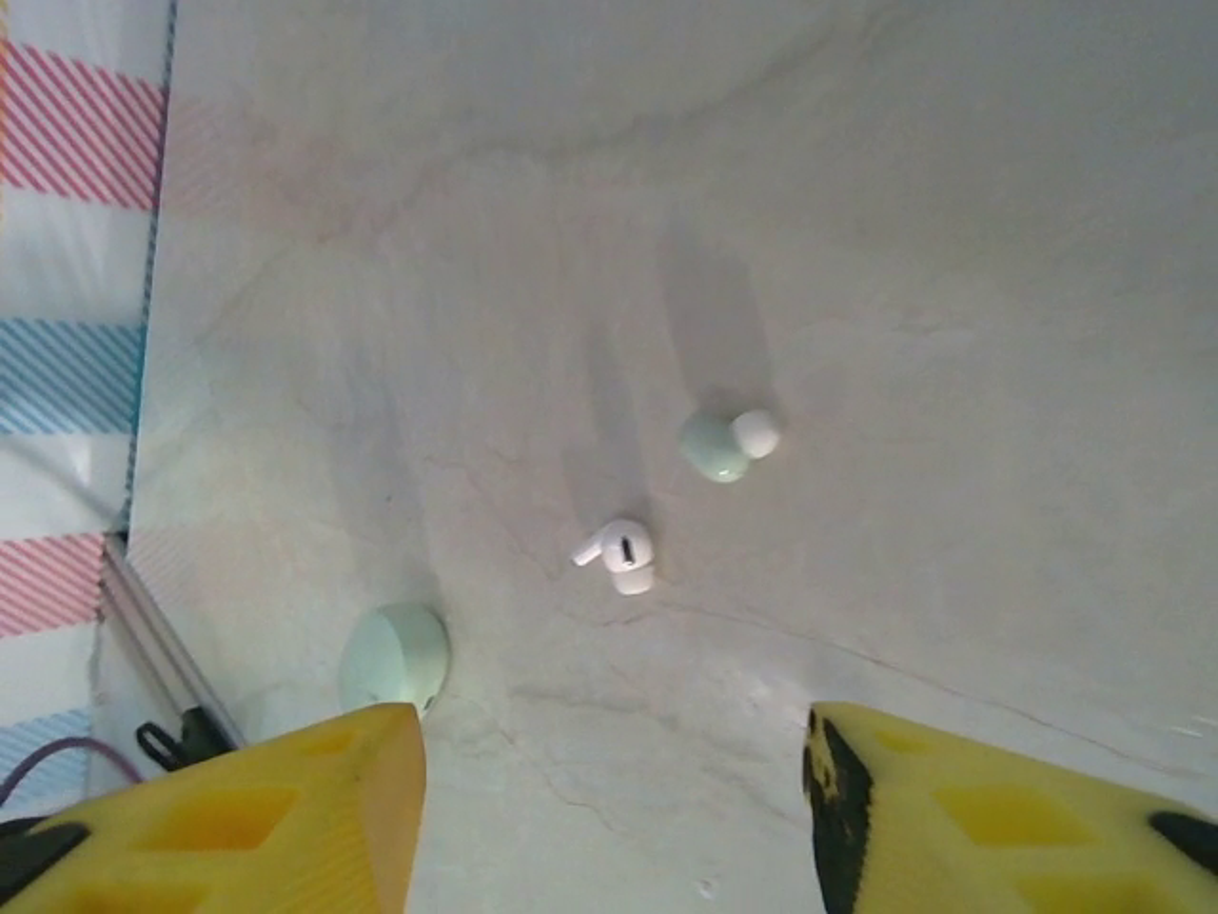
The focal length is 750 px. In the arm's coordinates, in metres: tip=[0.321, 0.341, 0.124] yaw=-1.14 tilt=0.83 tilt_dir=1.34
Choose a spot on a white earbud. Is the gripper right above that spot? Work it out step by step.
White earbud: pixel (619, 555)
Where the gripper would land: (915, 610)
Error right in the image ≈ -0.082 m
Error up in the image ≈ 0.009 m
Image right, in the arm's axes = (cos(yaw), sin(yaw)) = (cos(-1.14), sin(-1.14)) = (0.418, -0.909)
Image up, in the arm's axes = (-sin(yaw), cos(yaw)) = (0.909, 0.418)
Move = error right * image right + error up * image up = -0.082 * (0.418, -0.909) + 0.009 * (0.909, 0.418) = (-0.026, 0.078) m
Target = tip + move = (0.321, 0.341) + (-0.026, 0.078) = (0.295, 0.419) m
Distance to move = sqrt((-0.026)^2 + 0.078^2) = 0.082 m
Lined up (within 0.02 m)? 0.082 >= 0.02, so no
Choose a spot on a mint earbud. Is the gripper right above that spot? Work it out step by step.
Mint earbud: pixel (726, 442)
Where the gripper would land: (915, 610)
Error right in the image ≈ -0.044 m
Error up in the image ≈ 0.040 m
Image right, in the arm's axes = (cos(yaw), sin(yaw)) = (cos(-1.14), sin(-1.14)) = (0.418, -0.909)
Image up, in the arm's axes = (-sin(yaw), cos(yaw)) = (0.909, 0.418)
Move = error right * image right + error up * image up = -0.044 * (0.418, -0.909) + 0.040 * (0.909, 0.418) = (0.018, 0.057) m
Target = tip + move = (0.321, 0.341) + (0.018, 0.057) = (0.339, 0.398) m
Distance to move = sqrt(0.018^2 + 0.057^2) = 0.060 m
Lined up (within 0.02 m)? 0.060 >= 0.02, so no
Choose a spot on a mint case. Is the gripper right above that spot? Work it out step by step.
Mint case: pixel (394, 655)
Where the gripper would land: (915, 610)
Error right in the image ≈ -0.185 m
Error up in the image ≈ -0.035 m
Image right, in the arm's axes = (cos(yaw), sin(yaw)) = (cos(-1.14), sin(-1.14)) = (0.418, -0.909)
Image up, in the arm's axes = (-sin(yaw), cos(yaw)) = (0.909, 0.418)
Move = error right * image right + error up * image up = -0.185 * (0.418, -0.909) + (-0.035) * (0.909, 0.418) = (-0.109, 0.154) m
Target = tip + move = (0.321, 0.341) + (-0.109, 0.154) = (0.212, 0.495) m
Distance to move = sqrt((-0.109)^2 + 0.154^2) = 0.189 m
Lined up (within 0.02 m)? 0.189 >= 0.02, so no
